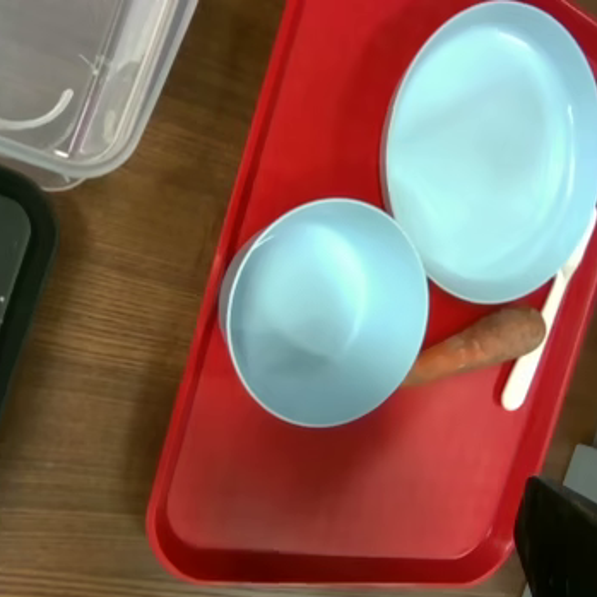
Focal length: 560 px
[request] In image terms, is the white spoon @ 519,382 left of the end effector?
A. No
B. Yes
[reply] A
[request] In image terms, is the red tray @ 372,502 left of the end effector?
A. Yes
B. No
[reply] B
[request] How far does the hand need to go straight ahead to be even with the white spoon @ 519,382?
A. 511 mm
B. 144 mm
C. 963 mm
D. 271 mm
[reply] D
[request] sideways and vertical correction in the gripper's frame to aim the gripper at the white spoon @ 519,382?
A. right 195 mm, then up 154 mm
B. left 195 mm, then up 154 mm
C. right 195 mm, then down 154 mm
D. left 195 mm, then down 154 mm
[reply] C
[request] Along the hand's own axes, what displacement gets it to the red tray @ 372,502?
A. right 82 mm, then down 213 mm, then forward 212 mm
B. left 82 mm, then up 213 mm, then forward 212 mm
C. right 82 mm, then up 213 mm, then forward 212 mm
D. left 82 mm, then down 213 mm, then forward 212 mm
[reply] A
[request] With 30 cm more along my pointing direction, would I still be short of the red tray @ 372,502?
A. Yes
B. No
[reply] B
